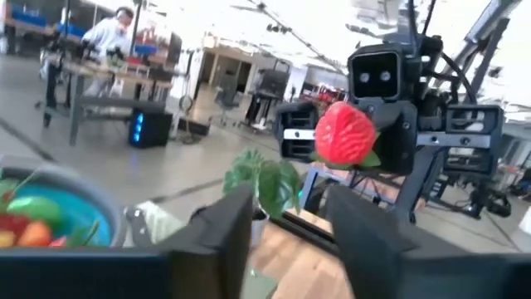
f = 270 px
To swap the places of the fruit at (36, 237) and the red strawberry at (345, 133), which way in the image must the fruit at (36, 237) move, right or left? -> right
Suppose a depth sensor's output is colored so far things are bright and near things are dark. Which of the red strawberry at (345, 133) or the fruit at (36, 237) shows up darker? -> the red strawberry
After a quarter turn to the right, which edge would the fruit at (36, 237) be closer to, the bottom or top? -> top
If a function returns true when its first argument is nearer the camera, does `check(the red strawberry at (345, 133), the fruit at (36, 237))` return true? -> yes
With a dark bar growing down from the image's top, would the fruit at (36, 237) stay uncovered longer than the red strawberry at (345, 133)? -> yes
